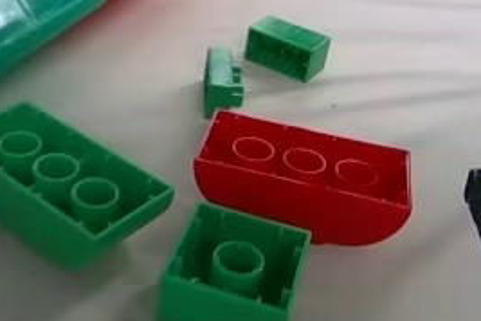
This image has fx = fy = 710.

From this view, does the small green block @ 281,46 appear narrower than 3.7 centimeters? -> Yes.
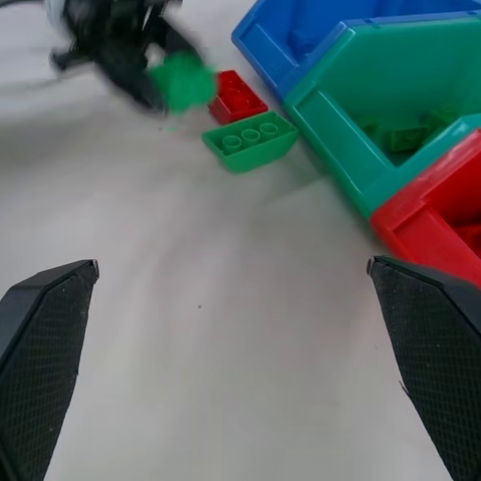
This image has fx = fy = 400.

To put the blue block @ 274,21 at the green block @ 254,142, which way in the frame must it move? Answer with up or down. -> Down.
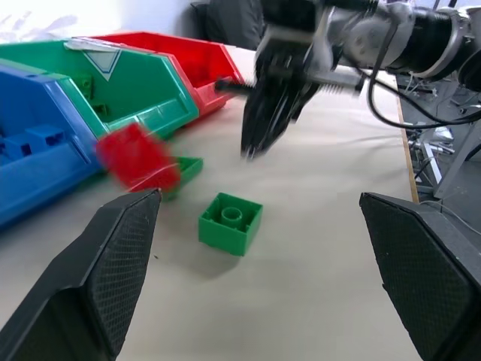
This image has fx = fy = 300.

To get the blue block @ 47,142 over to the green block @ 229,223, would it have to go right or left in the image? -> Right.
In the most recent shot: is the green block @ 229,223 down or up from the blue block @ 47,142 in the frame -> Down.
